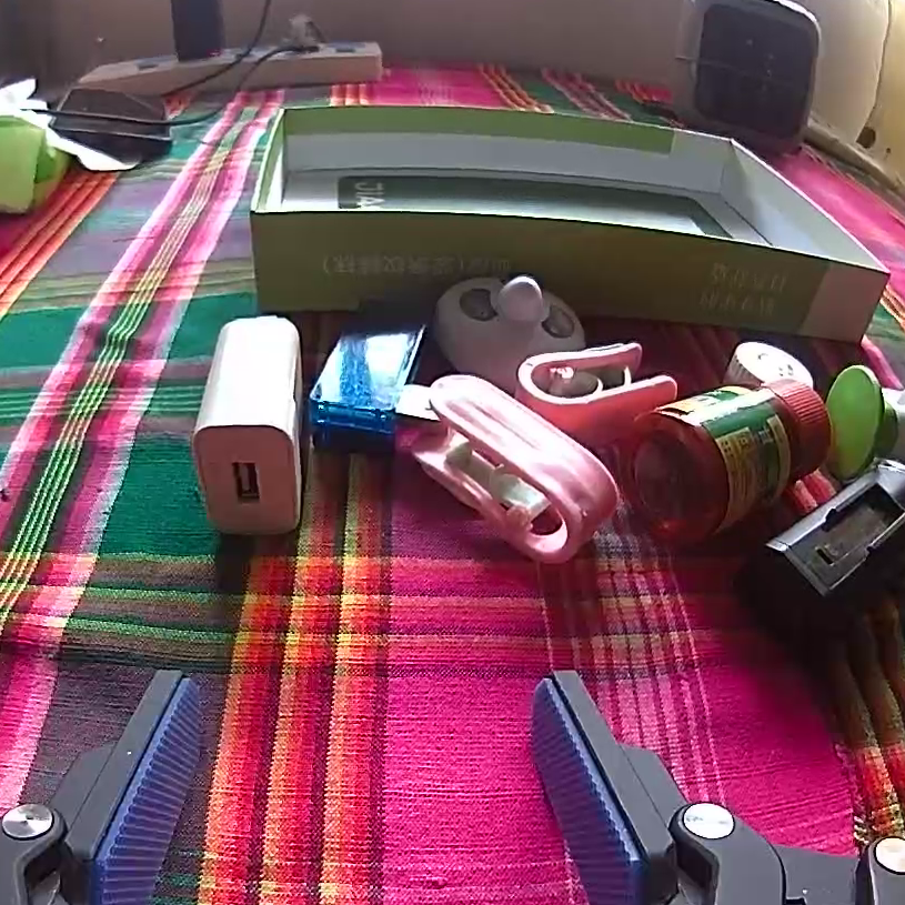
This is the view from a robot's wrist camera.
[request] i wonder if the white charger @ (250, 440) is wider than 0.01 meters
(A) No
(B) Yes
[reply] (B)
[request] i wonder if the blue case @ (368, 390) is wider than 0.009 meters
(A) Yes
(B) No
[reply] (A)
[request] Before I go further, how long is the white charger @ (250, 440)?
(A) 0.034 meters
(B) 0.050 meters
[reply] (B)
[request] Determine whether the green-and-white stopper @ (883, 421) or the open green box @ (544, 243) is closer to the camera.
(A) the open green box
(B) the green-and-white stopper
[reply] (B)
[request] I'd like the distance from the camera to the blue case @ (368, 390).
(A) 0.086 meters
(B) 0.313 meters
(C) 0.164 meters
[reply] (C)
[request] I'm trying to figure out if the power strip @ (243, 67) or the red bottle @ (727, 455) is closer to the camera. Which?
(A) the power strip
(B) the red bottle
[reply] (B)
